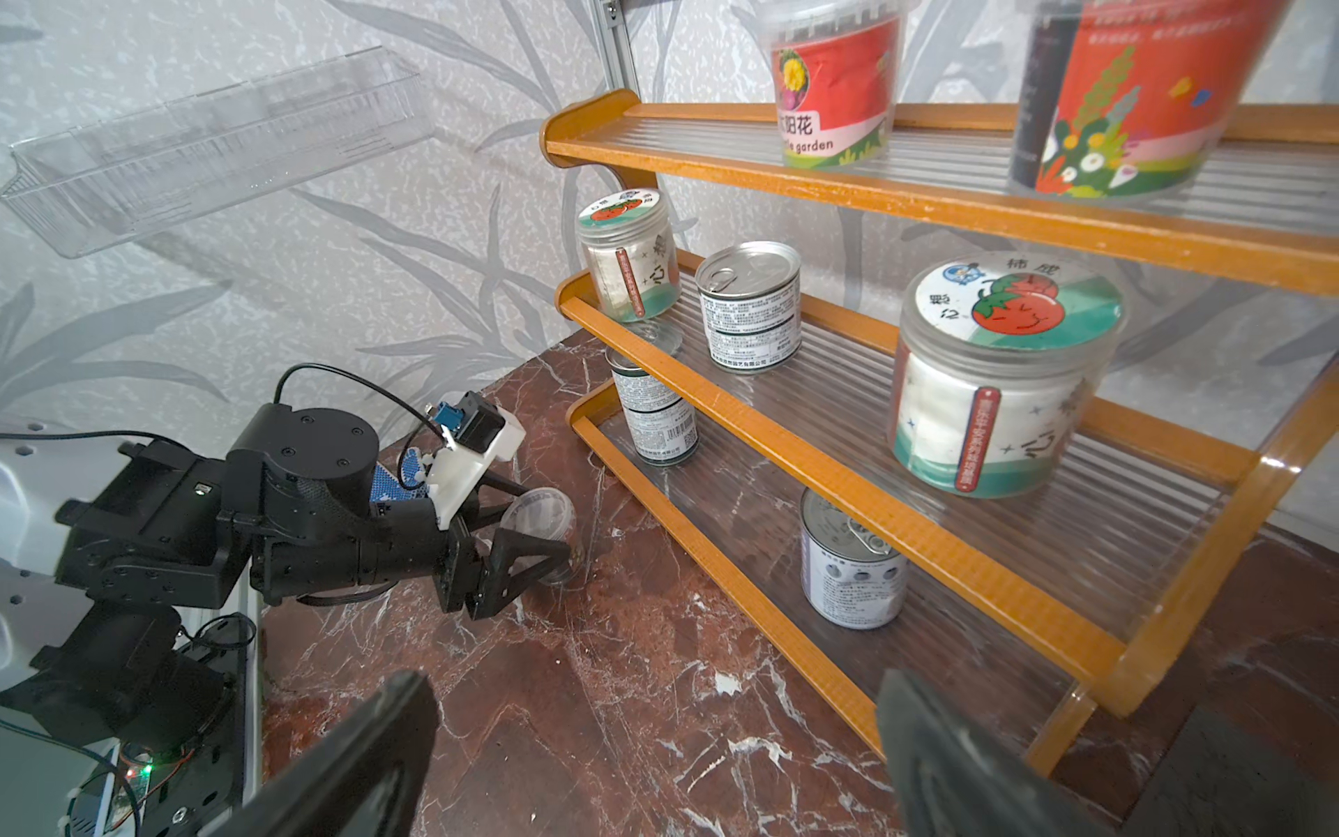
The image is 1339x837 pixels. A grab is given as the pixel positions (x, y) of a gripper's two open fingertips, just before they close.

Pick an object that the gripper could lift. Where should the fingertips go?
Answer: [[693, 317], [811, 296]]

